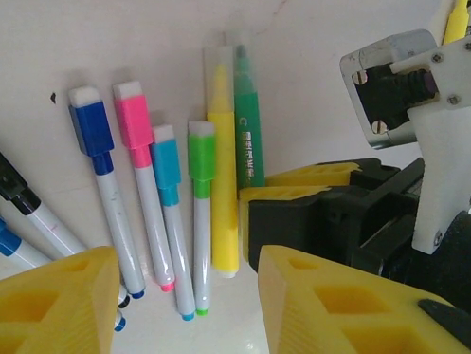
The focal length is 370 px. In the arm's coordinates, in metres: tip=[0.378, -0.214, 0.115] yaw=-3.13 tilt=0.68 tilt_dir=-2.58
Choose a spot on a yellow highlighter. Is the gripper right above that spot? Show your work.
Yellow highlighter: at (216, 59)
Where the gripper would land: (71, 184)
Offset right in the picture ~ 0.083 m
Offset up in the picture ~ 0.059 m
Picture right, in the arm's axes = (cos(yaw), sin(yaw)) = (cos(-3.13), sin(-3.13)) = (-1.000, -0.012)
Picture up, in the arm's axes = (-sin(yaw), cos(yaw)) = (0.012, -1.000)
Move = offset right * picture right + offset up * picture up = 0.083 * (-1.000, -0.012) + 0.059 * (0.012, -1.000) = (-0.082, -0.060) m
Target = tip + move = (0.378, -0.214) + (-0.082, -0.060) = (0.296, -0.274) m
Distance to move = sqrt((-0.082)**2 + (-0.060)**2) = 0.102 m
Lined up (within 0.02 m)? 0.102 >= 0.02, so no
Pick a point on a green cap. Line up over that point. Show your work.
Green cap: at (202, 131)
Where the gripper would land: (71, 184)
Offset right in the picture ~ 0.067 m
Offset up in the picture ~ 0.020 m
Picture right, in the arm's axes = (cos(yaw), sin(yaw)) = (cos(-3.13), sin(-3.13)) = (-1.000, -0.012)
Picture up, in the arm's axes = (-sin(yaw), cos(yaw)) = (0.012, -1.000)
Move = offset right * picture right + offset up * picture up = 0.067 * (-1.000, -0.012) + 0.020 * (0.012, -1.000) = (-0.067, -0.021) m
Target = tip + move = (0.378, -0.214) + (-0.067, -0.021) = (0.311, -0.235) m
Distance to move = sqrt((-0.067)**2 + (-0.021)**2) = 0.070 m
Already lined up (within 0.02 m)? 0.070 >= 0.02, so no
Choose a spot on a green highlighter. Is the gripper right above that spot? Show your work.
Green highlighter: at (248, 131)
Where the gripper would land: (71, 184)
Offset right in the picture ~ 0.098 m
Offset up in the picture ~ 0.018 m
Picture right, in the arm's axes = (cos(yaw), sin(yaw)) = (cos(-3.13), sin(-3.13)) = (-1.000, -0.012)
Picture up, in the arm's axes = (-sin(yaw), cos(yaw)) = (0.012, -1.000)
Move = offset right * picture right + offset up * picture up = 0.098 * (-1.000, -0.012) + 0.018 * (0.012, -1.000) = (-0.098, -0.019) m
Target = tip + move = (0.378, -0.214) + (-0.098, -0.019) = (0.280, -0.233) m
Distance to move = sqrt((-0.098)**2 + (-0.019)**2) = 0.100 m
Lined up (within 0.02 m)? 0.100 >= 0.02, so no
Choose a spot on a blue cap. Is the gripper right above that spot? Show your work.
Blue cap: at (164, 149)
Where the gripper would land: (71, 184)
Offset right in the picture ~ 0.044 m
Offset up in the picture ~ 0.013 m
Picture right, in the arm's axes = (cos(yaw), sin(yaw)) = (cos(-3.13), sin(-3.13)) = (-1.000, -0.012)
Picture up, in the arm's axes = (-sin(yaw), cos(yaw)) = (0.012, -1.000)
Move = offset right * picture right + offset up * picture up = 0.044 * (-1.000, -0.012) + 0.013 * (0.012, -1.000) = (-0.044, -0.014) m
Target = tip + move = (0.378, -0.214) + (-0.044, -0.014) = (0.334, -0.228) m
Distance to move = sqrt((-0.044)**2 + (-0.014)**2) = 0.046 m
Lined up (within 0.02 m)? 0.046 >= 0.02, so no
